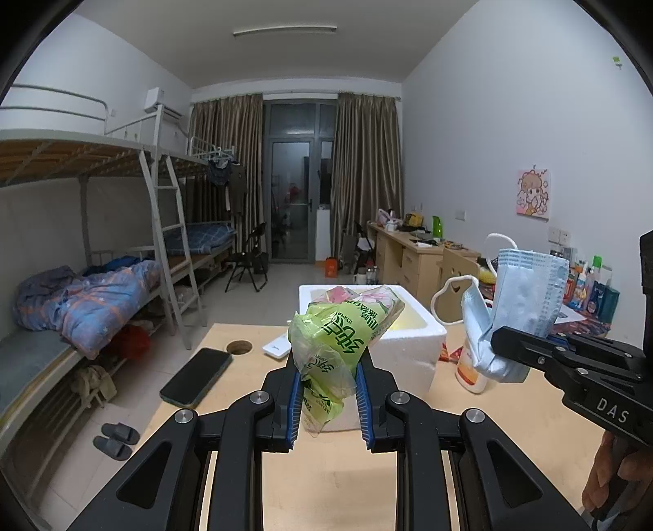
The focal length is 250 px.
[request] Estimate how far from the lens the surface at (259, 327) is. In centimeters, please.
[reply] ~58.5 cm.
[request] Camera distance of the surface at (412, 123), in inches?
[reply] ~110.6 in.
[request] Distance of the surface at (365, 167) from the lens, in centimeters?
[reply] ~333.1 cm.
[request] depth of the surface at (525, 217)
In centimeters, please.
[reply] ~116.0 cm.
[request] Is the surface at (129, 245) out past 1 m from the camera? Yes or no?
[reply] Yes.
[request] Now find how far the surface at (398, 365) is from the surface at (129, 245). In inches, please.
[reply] ~118.7 in.
